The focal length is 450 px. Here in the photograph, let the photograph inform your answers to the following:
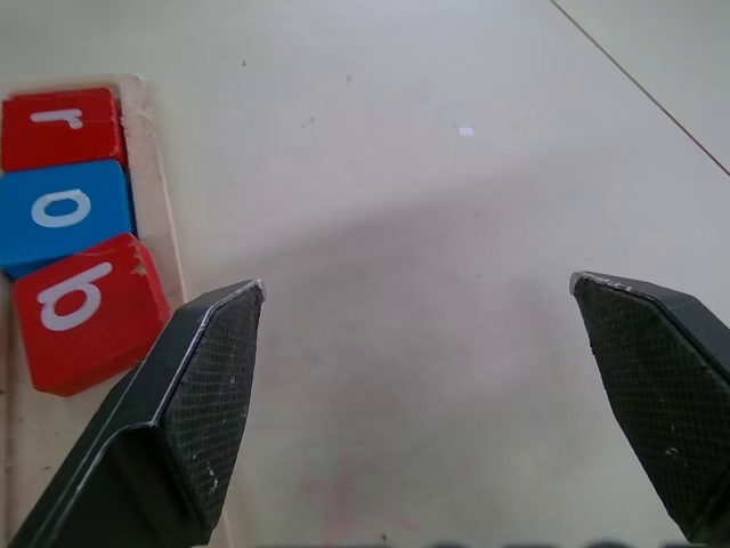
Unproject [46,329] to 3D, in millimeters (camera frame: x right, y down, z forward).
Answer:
(-74, 13, 105)

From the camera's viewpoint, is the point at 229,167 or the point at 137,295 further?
the point at 229,167

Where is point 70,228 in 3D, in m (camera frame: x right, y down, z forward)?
(-0.078, -0.012, 0.120)

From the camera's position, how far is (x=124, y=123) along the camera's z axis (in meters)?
0.15

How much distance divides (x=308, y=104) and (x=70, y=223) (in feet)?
0.31

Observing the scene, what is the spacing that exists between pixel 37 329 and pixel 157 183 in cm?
5.7

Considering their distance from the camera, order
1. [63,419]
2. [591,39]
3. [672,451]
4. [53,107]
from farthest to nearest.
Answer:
[591,39] > [53,107] > [63,419] > [672,451]

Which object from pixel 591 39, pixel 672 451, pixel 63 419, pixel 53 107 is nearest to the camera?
pixel 672 451

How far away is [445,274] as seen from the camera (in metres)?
0.14

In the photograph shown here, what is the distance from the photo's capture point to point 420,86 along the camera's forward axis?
0.621ft

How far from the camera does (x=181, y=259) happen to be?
0.428 ft

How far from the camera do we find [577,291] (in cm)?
10.2

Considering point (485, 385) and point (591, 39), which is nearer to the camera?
point (485, 385)

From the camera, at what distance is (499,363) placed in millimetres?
125

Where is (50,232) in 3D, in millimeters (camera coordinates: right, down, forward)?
(-83, -11, 119)

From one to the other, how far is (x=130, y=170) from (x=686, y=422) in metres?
0.15

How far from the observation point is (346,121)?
0.17 m

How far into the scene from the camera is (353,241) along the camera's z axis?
0.471 feet

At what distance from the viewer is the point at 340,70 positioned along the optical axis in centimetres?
18.8

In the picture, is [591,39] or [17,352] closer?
[17,352]

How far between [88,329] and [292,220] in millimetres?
65

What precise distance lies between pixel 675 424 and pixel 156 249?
12.6 cm
